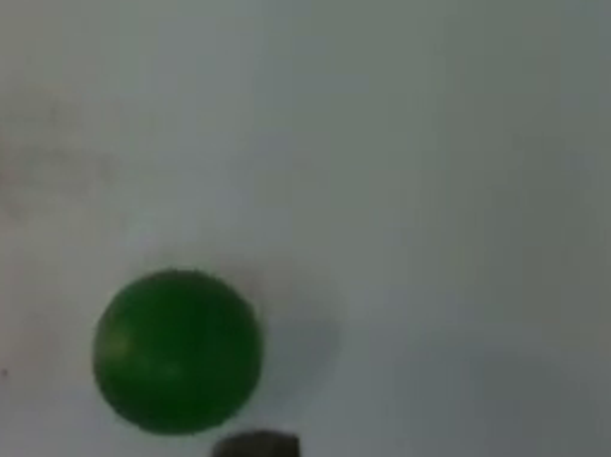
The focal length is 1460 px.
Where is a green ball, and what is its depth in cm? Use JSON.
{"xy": [180, 338], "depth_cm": 37.0}
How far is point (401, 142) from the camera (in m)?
0.433
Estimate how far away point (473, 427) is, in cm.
40.4
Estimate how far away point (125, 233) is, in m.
0.419
